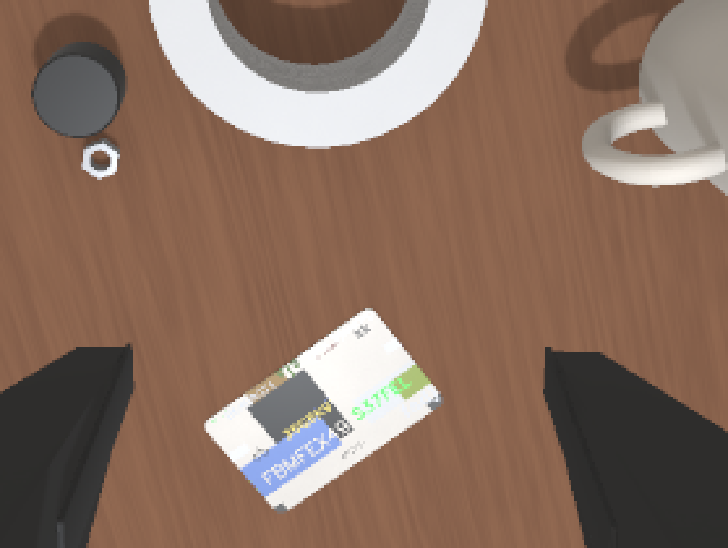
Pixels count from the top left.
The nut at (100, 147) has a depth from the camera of 18.0 in.
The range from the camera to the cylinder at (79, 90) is 17.0 in.
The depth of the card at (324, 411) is 20.2 in.
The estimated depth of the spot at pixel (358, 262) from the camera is 19.3 in.
